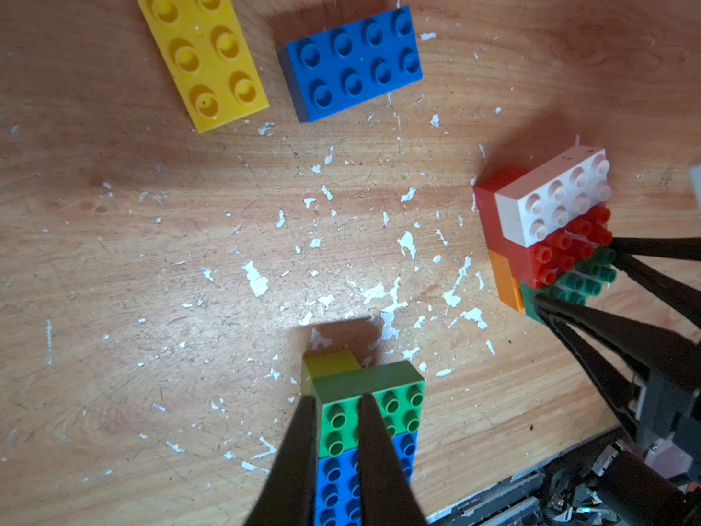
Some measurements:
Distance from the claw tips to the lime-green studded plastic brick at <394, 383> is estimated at 9.7 centimeters.
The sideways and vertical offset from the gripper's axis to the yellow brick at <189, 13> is 5.5 centimeters left and 10.1 centimeters up.
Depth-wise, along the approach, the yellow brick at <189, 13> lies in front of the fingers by 7.9 centimeters.
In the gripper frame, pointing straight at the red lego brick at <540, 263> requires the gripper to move down.
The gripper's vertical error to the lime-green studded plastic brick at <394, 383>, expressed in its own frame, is 6.6 centimeters down.
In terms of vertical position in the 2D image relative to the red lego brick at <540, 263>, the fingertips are further down.
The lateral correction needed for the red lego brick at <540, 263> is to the right.
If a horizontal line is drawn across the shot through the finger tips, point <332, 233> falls above it.
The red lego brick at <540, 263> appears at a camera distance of 20.1 centimeters.
